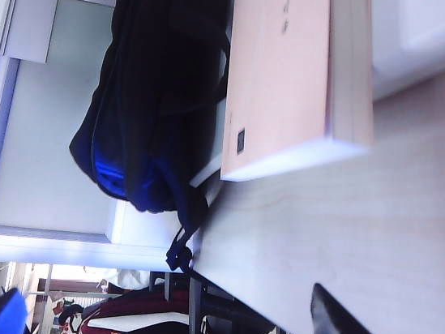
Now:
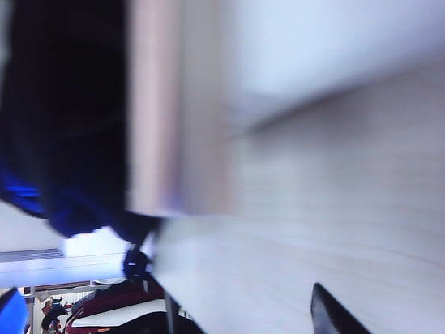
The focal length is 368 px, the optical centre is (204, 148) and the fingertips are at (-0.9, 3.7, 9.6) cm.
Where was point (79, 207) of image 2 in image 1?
[162, 180]
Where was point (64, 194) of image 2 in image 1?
[154, 163]
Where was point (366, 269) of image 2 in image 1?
out of view
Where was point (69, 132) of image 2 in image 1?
[163, 110]
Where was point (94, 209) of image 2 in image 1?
[172, 185]
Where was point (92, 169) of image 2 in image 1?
[175, 148]
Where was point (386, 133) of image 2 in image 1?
out of view
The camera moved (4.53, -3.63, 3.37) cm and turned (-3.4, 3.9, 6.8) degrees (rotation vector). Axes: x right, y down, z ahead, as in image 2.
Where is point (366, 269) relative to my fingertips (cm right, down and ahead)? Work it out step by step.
In image 1: out of view, so can't triangulate
Depth by eye ≈ 14.1 cm
Right of the camera = (x - centre x) × depth / focal length = (366 - 204) × 14.1 / 368 = 6.2 cm
Down from the camera = (y - centre y) × depth / focal length = (269 - 148) × 14.1 / 368 = 4.6 cm
From the fingertips = (right, down, depth) - fingertips = (6.2, 4.6, 14.1) - (-0.9, 3.7, 9.6) = (7.1, 0.9, 4.5) cm
Between the fingers? no
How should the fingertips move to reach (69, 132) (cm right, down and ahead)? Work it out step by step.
In image 1: (163, 110)
Lens distortion: small
Without the rotation = (163, 110) rotated by (3.4, -3.9, -6.8) degrees = (131, 94)
Disparity in x = 131 - 69 = 62 px
Pixels from centre = 131 - 204 = -73 px
Depth = (focal length × move right - pixels from centre × move ahead) / disparity = (368 × 4.53 - (-73) × 3.37) / 62 = (1667.04 - (-246.01)) / 62 = 1913.05 / 62 = 30.9 cm
Right of the camera = (x - centre x) × depth / focal length = (69 - 204) × 30.9 / 368 = -11.3 cm
Down from the camera = (y - centre y) × depth / focal length = (132 - 148) × 30.9 / 368 = -1.3 cm
From the fingertips = (right, down, depth) - fingertips = (-11.3, -1.3, 30.9) - (-0.9, 3.7, 9.6) = (-10.4, -5.0, 21.3) cm
Between the fingers? no
